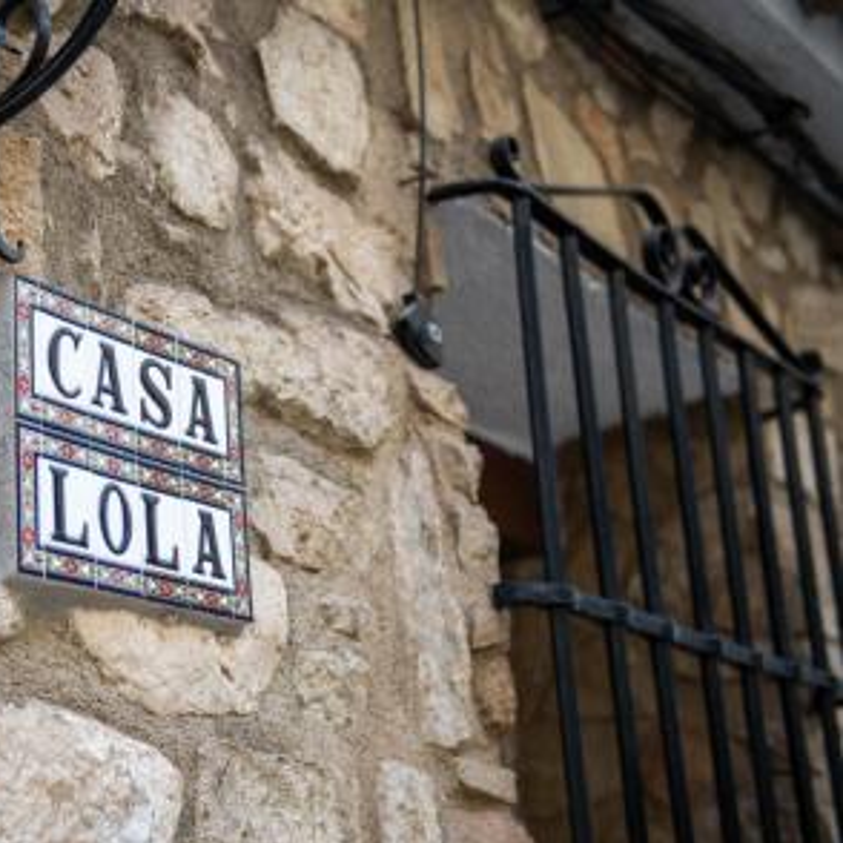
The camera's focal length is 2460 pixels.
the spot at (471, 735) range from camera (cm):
206.0
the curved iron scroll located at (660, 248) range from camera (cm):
247.0
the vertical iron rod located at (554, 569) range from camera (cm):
216.9
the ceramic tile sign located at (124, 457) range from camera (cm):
180.2
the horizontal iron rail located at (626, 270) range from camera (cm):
240.1
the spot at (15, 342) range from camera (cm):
176.6
